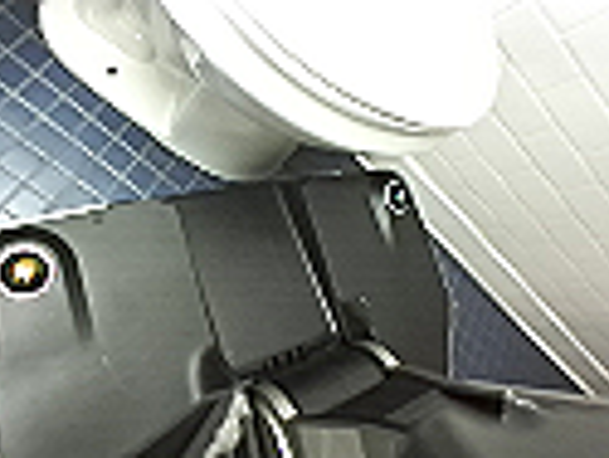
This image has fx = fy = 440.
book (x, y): Not in the image
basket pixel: Basket not found
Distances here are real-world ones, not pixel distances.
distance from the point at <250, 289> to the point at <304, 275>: 0.09 metres
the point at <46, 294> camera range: 0.42 metres
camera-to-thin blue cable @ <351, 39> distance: Thin blue cable not visible
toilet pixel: <216, 114>
